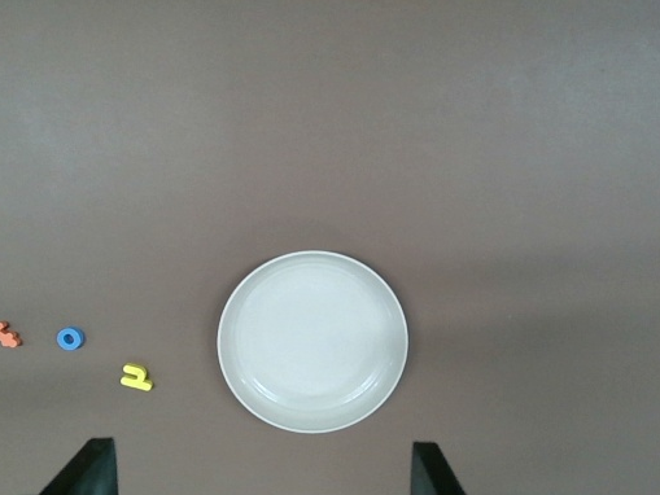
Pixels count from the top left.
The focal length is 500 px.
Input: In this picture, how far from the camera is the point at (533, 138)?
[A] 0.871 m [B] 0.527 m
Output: [B] 0.527 m
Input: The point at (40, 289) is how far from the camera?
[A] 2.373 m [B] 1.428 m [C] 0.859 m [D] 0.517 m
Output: [D] 0.517 m
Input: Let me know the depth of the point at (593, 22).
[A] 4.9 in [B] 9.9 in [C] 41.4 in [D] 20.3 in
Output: [D] 20.3 in
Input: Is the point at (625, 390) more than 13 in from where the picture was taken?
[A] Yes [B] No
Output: [A] Yes
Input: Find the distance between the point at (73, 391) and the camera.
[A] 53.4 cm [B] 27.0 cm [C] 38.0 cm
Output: [A] 53.4 cm
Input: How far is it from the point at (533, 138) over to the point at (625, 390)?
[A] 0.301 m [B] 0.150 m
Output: [A] 0.301 m
